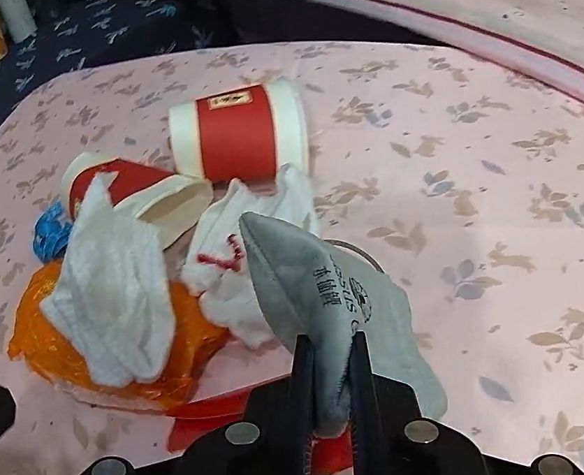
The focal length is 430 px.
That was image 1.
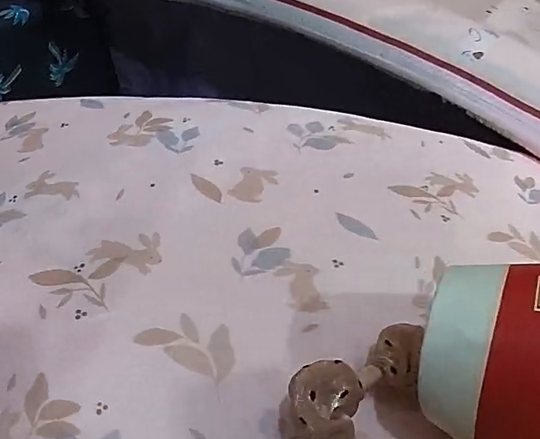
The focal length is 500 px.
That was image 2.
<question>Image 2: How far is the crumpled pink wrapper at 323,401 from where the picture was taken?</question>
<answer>12.7 centimetres</answer>
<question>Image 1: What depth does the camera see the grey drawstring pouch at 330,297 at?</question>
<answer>11.8 centimetres</answer>
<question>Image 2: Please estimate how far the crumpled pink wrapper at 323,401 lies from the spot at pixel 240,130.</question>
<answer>15.9 centimetres</answer>
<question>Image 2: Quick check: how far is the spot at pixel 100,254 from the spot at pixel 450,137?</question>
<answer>20.5 centimetres</answer>
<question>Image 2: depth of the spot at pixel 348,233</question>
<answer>21.0 centimetres</answer>
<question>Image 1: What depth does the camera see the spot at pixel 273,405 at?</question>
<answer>9.0 centimetres</answer>
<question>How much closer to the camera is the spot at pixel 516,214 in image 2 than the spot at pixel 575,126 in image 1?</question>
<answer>5.0 centimetres</answer>
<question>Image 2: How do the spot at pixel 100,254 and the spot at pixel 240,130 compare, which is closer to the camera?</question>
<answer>the spot at pixel 100,254</answer>
